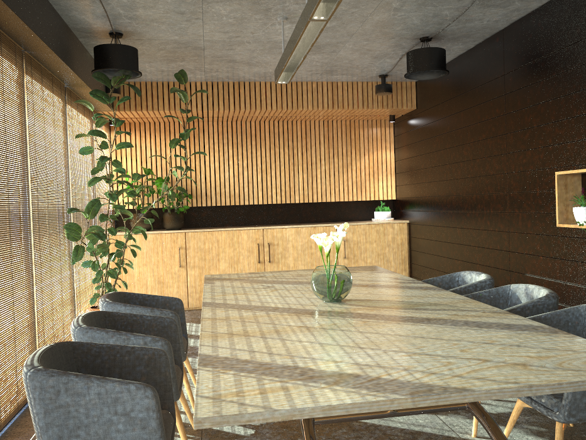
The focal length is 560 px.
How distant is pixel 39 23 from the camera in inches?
184

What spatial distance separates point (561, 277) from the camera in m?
5.33

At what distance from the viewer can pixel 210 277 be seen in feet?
18.1

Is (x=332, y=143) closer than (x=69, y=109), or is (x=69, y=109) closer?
(x=69, y=109)

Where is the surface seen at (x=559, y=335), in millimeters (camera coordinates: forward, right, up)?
(2713, 1307, -564)

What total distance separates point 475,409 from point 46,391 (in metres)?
1.99

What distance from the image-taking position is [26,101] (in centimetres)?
502

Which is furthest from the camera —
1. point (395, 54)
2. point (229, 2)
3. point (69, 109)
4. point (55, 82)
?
point (395, 54)

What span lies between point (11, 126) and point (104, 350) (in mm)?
2494

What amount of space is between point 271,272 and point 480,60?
3653 millimetres

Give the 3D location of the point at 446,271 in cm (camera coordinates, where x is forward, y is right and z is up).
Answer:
(797, 220, -74)

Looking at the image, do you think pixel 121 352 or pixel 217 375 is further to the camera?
pixel 121 352

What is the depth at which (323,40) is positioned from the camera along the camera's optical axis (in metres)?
6.43

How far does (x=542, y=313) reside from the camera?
138 inches

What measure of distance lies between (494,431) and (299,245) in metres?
6.66

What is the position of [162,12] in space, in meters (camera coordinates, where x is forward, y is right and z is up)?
(5.34, -1.25, 1.98)

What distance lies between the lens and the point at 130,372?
10.2 ft

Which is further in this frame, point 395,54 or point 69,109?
point 395,54

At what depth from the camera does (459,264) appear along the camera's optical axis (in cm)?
754

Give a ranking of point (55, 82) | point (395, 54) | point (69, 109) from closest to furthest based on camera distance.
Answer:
1. point (55, 82)
2. point (69, 109)
3. point (395, 54)

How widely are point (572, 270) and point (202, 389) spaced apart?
4.24m

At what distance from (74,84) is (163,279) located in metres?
3.51

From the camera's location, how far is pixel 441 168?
26.2ft
